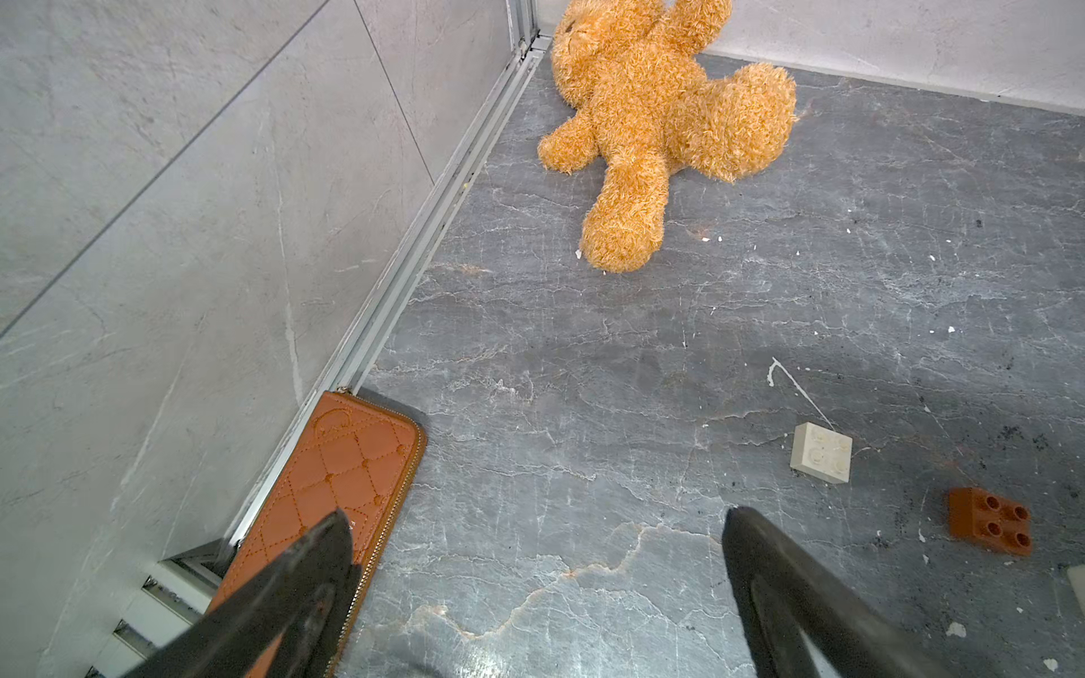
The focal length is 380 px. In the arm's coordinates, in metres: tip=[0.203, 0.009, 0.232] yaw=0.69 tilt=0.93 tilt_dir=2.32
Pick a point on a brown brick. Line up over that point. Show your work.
Brown brick: at (990, 522)
Spot straight below the gripper: (566, 528)
Gap right in the image ≈ 0.284 m
Gap up in the image ≈ 0.002 m
Image right, in the arm's axes = (cos(yaw), sin(yaw)) = (cos(0.69), sin(0.69)) = (0.771, 0.637)
Image up, in the arm's axes = (-sin(yaw), cos(yaw)) = (-0.637, 0.771)
Move = gap right × image right + gap up × image up = 0.284 × (0.771, 0.637) + 0.002 × (-0.637, 0.771) = (0.218, 0.182) m
New position = tip + move = (0.203, 0.009) + (0.218, 0.182) = (0.421, 0.191) m
Distance to move = √(0.218² + 0.182²) = 0.284 m
Lined up before moving (within 0.02 m)? 0.284 ≥ 0.02, so no
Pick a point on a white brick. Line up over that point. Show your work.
White brick: at (820, 452)
Spot straight below the gripper: (566, 528)
Gap right in the image ≈ 0.192 m
Gap up in the image ≈ 0.047 m
Image right, in the arm's axes = (cos(yaw), sin(yaw)) = (cos(0.69), sin(0.69)) = (0.771, 0.637)
Image up, in the arm's axes = (-sin(yaw), cos(yaw)) = (-0.637, 0.771)
Move = gap right × image right + gap up × image up = 0.192 × (0.771, 0.637) + 0.047 × (-0.637, 0.771) = (0.118, 0.159) m
New position = tip + move = (0.203, 0.009) + (0.118, 0.159) = (0.321, 0.168) m
Distance to move = √(0.118² + 0.159²) = 0.198 m
Lined up before moving (within 0.02 m)? 0.198 ≥ 0.02, so no
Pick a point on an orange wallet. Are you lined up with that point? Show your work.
Orange wallet: at (328, 486)
Spot straight below the gripper: (566, 528)
Gap right in the image ≈ -0.182 m
Gap up in the image ≈ 0.029 m
Image right, in the arm's axes = (cos(yaw), sin(yaw)) = (cos(0.69), sin(0.69)) = (0.771, 0.637)
Image up, in the arm's axes = (-sin(yaw), cos(yaw)) = (-0.637, 0.771)
Move = gap right × image right + gap up × image up = -0.182 × (0.771, 0.637) + 0.029 × (-0.637, 0.771) = (-0.159, -0.094) m
New position = tip + move = (0.203, 0.009) + (-0.159, -0.094) = (0.044, -0.085) m
Distance to move = √((-0.159)² + (-0.094)²) = 0.185 m
Lined up (within 0.02 m)? 0.185 ≥ 0.02, so no
